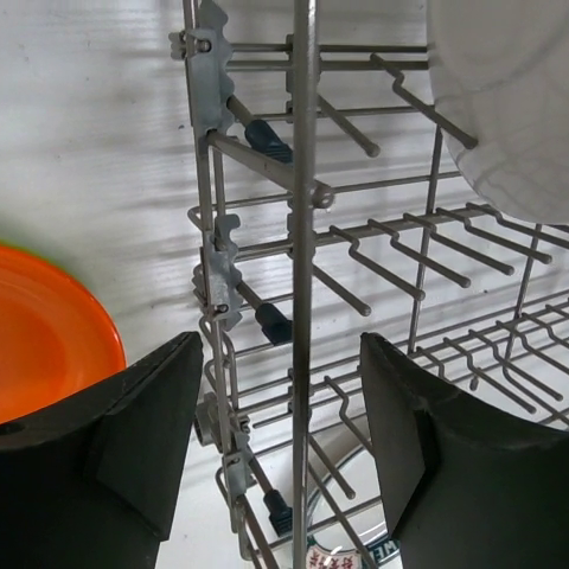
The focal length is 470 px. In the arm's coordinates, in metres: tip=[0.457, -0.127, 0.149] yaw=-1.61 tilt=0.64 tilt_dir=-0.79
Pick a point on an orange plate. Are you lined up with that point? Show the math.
Orange plate: pixel (12, 337)
Spot straight below the gripper: (228, 286)
Gap right in the image ~ -0.090 m
Gap up in the image ~ -0.041 m
Image right, in the arm's axes = (cos(yaw), sin(yaw)) = (cos(-1.61), sin(-1.61)) = (-0.039, -0.999)
Image up, in the arm's axes = (-sin(yaw), cos(yaw)) = (0.999, -0.039)
Move = gap right * image right + gap up * image up = -0.090 * (-0.039, -0.999) + (-0.041) * (0.999, -0.039) = (-0.037, 0.092) m
Target = tip + move = (0.457, -0.127) + (-0.037, 0.092) = (0.420, -0.035) m
Distance to move = sqrt((-0.037)**2 + 0.092**2) = 0.099 m
Lined up (within 0.02 m)? 0.099 >= 0.02, so no
